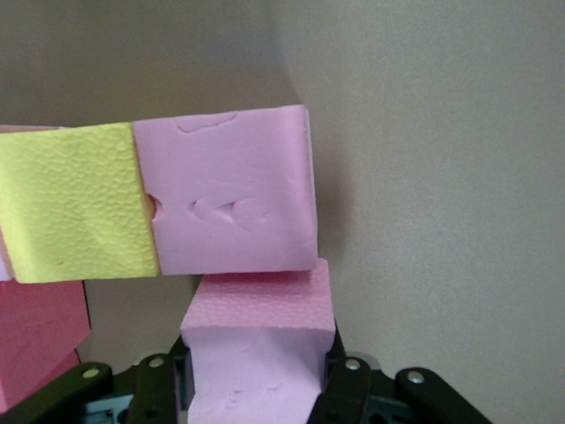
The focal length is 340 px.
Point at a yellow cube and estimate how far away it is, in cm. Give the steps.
Position in the image: (75, 206)
Edges: (69, 128), (82, 278)
Size in the image = √((82 − 69)² + (278 − 128)²) = 151 px
Actual size ≈ 5.8 cm
Depth = focal length × actual size ÷ size in the image = 340 × 5.8 ÷ 151 = 13.1 cm
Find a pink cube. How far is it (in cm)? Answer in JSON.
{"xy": [258, 354], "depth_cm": 12.2}
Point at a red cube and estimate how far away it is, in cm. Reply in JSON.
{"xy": [40, 331], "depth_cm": 16.9}
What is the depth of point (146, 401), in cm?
8.9
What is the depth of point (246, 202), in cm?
12.4
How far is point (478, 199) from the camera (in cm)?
17.0
